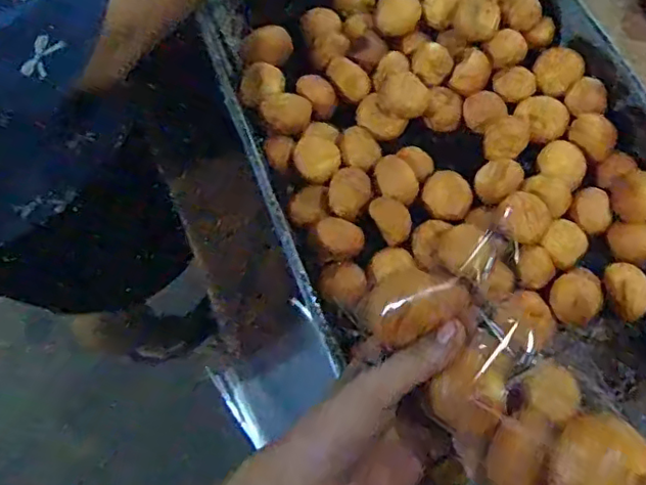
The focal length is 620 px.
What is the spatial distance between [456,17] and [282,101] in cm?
19.8

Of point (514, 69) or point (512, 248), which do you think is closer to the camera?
point (512, 248)

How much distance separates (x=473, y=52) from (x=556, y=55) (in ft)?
0.300

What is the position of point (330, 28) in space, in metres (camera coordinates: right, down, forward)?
(0.009, -0.235, 0.658)

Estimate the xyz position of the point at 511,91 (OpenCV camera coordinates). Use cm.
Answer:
(19.6, -15.7, 60.6)

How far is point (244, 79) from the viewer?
645 mm

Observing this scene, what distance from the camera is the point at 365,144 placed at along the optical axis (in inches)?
23.47

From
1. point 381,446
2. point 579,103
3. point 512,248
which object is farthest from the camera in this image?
point 579,103

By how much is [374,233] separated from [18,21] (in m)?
0.343

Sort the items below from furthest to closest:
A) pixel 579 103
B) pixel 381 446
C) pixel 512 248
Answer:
pixel 579 103 > pixel 512 248 > pixel 381 446

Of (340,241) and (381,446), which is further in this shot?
(340,241)

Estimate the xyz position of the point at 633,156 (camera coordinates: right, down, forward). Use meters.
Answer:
(0.302, -0.084, 0.560)

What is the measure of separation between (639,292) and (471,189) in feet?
0.574

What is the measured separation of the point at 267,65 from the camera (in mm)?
628

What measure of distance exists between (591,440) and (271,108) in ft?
1.412

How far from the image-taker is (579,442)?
0.948 ft

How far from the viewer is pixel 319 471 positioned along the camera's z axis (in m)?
0.359

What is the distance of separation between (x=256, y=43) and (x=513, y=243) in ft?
1.091

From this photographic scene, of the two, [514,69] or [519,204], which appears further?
[514,69]

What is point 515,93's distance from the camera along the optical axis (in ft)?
1.989

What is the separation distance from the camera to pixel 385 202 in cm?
57.2

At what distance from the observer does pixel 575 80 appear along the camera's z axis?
23.35 inches

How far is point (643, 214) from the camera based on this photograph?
1.746 feet
